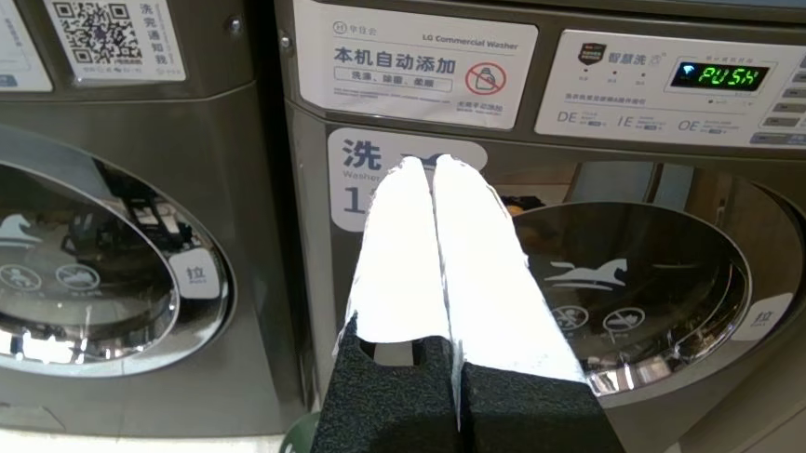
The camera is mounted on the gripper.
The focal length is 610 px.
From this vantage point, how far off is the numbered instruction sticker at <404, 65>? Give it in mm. 498
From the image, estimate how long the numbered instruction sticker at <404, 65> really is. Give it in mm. 188
